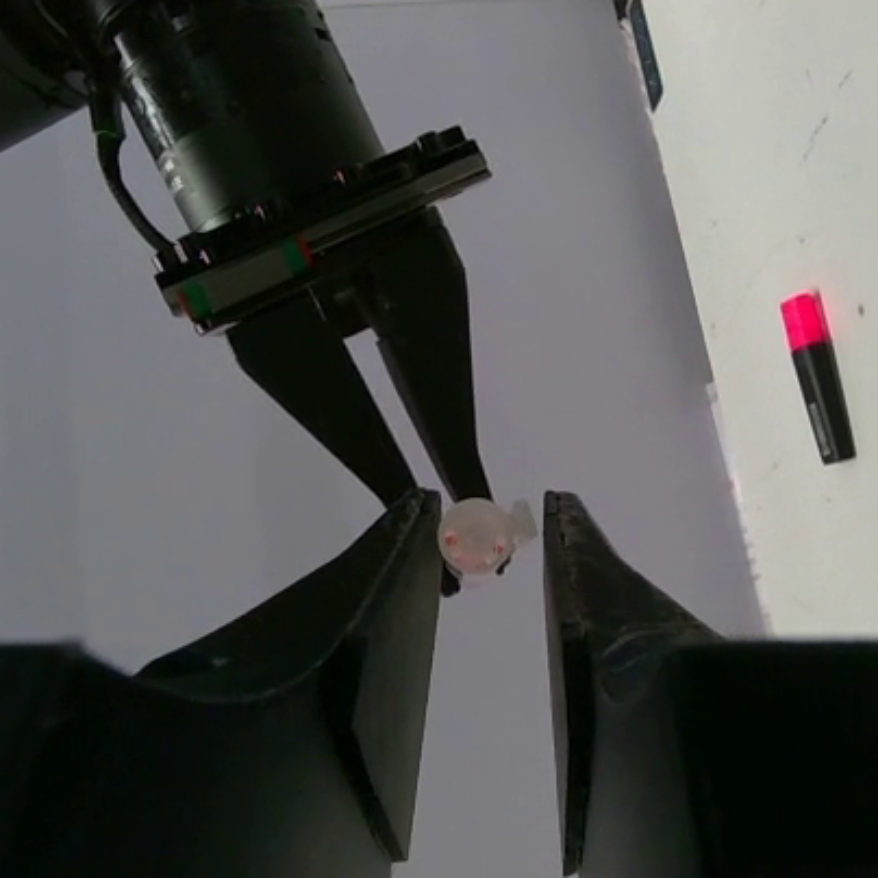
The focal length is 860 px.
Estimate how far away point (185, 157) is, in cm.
20.8
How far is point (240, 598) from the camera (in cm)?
64.0
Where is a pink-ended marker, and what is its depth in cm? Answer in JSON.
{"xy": [816, 377], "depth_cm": 51.6}
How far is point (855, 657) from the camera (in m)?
0.034
